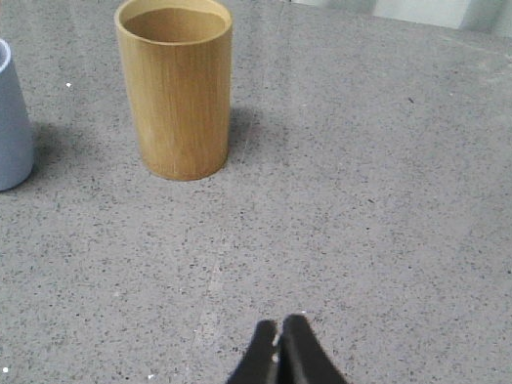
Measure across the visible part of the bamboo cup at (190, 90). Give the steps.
Real size ~ 7.7 cm
Edges: (127, 90), (229, 90)
Size in the image = 229 - 127 = 102 px
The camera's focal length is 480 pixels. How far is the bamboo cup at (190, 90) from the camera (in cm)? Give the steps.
Distance = focal length * real size / size in the image = 480 * 7.7 / 102 = 36.2 cm
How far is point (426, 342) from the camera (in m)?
0.341
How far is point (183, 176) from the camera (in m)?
0.414
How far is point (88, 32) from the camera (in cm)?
55.8
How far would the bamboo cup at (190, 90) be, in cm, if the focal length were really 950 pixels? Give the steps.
Distance = focal length * real size / size in the image = 950 * 7.7 / 102 = 71.7 cm
